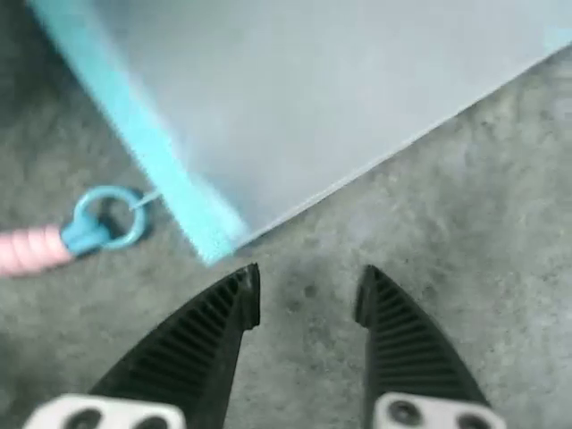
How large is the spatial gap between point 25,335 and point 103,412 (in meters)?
0.109

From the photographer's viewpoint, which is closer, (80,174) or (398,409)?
(398,409)

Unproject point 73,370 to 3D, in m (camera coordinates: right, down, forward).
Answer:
(-0.086, 0.061, 0.158)

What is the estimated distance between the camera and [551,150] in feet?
0.553

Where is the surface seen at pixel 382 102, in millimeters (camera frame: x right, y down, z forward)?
(34, -44, 157)

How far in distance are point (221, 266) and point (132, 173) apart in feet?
0.158

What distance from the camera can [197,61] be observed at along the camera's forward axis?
0.147 meters

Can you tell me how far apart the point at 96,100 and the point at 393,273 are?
13.2 centimetres

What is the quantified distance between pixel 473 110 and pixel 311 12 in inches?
2.91

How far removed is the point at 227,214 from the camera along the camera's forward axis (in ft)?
0.513

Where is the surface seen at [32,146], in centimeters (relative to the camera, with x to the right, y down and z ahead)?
(-9.4, -2.5, 14.5)

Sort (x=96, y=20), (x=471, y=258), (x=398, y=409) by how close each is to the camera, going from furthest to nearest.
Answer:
(x=471, y=258) > (x=96, y=20) > (x=398, y=409)

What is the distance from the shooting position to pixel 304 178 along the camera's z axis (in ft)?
0.517

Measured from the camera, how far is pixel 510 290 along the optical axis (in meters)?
0.175

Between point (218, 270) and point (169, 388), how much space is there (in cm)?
7.7

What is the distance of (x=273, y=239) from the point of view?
15.9cm

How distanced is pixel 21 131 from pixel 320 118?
0.108 m

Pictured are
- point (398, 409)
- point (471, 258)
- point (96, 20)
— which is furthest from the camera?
point (471, 258)

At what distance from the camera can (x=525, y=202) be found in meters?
0.170

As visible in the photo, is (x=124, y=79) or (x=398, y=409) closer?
(x=398, y=409)

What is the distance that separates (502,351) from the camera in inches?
7.05

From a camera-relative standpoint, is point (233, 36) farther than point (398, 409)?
Yes

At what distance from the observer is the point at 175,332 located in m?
0.099
